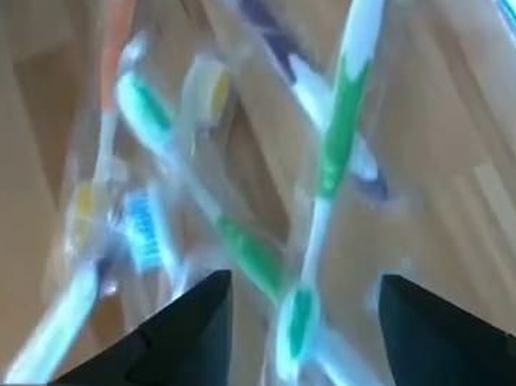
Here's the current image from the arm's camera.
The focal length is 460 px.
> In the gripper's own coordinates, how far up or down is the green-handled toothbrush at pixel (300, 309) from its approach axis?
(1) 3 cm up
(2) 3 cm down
2
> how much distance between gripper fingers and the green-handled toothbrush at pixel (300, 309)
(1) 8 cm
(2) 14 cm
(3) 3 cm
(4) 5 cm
4
